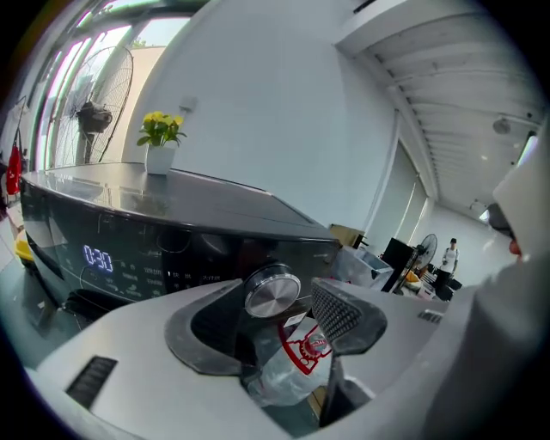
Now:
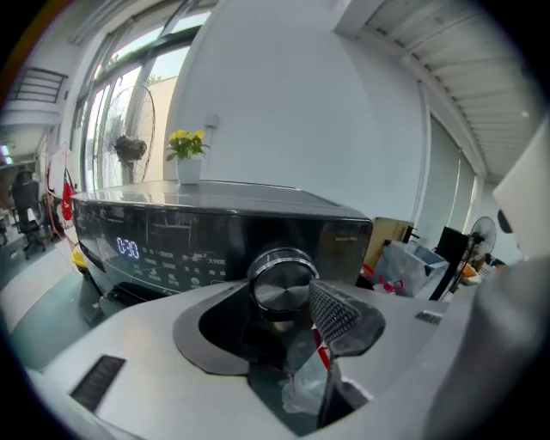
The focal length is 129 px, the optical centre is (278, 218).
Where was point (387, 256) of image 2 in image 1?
[338, 259]
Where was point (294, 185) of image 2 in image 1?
[264, 188]
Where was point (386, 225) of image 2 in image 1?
[339, 232]
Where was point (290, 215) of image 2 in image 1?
[282, 236]
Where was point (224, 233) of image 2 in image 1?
[223, 251]
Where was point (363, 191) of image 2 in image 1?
[323, 199]
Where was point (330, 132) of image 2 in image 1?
[304, 141]
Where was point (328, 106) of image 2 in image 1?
[308, 116]
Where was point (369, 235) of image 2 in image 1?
[335, 252]
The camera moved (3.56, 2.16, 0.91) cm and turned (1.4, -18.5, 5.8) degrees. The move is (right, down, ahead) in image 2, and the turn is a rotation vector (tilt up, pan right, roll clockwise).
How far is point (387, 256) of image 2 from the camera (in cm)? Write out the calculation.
In image 1: (338, 259)
Lens distortion: too large to triangulate
Depth by eye ≈ 97.3 cm
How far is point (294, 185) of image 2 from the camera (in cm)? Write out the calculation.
In image 1: (264, 188)
Lens distortion: small
Without the rotation = (264, 188) rotated by (-1.4, 18.5, -5.8) degrees = (303, 190)
Disparity in x = 303 - 294 = 9 px, too small to triangulate
Depth by eye ≈ 85.7 cm
